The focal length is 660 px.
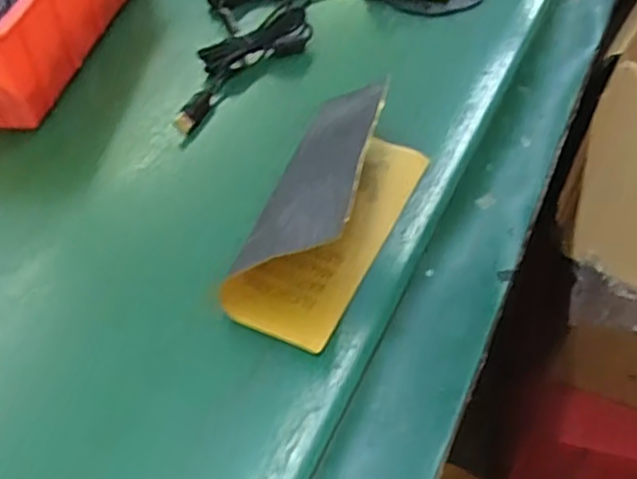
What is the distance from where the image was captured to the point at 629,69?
543 millimetres

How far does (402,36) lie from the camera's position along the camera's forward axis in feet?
2.028

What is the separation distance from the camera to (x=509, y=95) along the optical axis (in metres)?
0.494

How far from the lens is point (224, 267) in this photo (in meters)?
0.651

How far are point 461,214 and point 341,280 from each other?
9.1 cm

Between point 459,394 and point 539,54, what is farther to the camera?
point 539,54

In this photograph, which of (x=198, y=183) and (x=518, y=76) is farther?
(x=198, y=183)

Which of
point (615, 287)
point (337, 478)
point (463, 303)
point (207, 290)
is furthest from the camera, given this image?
point (207, 290)

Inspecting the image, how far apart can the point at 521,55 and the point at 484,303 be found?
23.9 cm

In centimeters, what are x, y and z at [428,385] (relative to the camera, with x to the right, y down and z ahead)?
(5.6, 7.4, 33.6)

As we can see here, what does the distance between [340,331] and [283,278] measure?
0.048 metres

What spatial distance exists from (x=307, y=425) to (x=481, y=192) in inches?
7.65

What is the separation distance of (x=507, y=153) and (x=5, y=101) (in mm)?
358

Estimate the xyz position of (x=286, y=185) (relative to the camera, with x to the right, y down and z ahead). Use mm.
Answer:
(-19, -32, 397)

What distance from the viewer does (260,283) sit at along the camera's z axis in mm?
386

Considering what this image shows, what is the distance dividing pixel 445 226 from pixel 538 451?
20.66 inches

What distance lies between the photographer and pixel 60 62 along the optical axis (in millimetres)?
518

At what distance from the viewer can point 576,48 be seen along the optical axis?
21.17 inches

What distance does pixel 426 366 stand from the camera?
1.130ft

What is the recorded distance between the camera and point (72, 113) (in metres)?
0.540

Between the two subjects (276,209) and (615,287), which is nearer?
(276,209)

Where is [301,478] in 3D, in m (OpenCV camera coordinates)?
(-0.008, 0.112, 0.307)

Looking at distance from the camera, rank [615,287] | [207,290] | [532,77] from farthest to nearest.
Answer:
[207,290] → [615,287] → [532,77]
